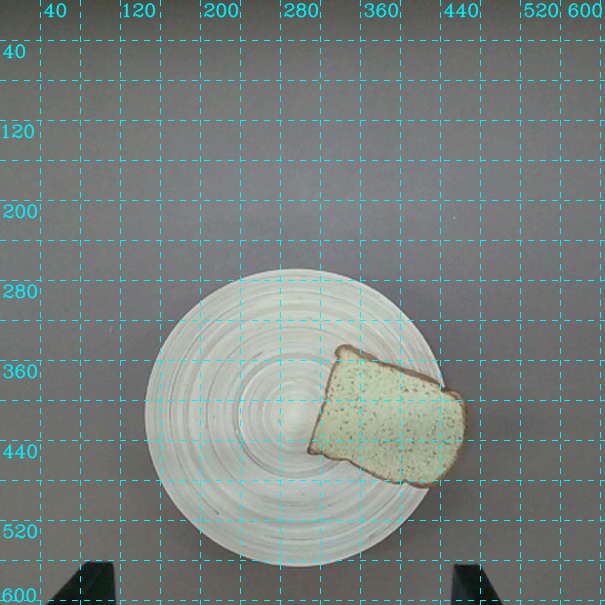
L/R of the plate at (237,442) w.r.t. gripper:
left
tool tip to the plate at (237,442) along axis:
16.9 inches
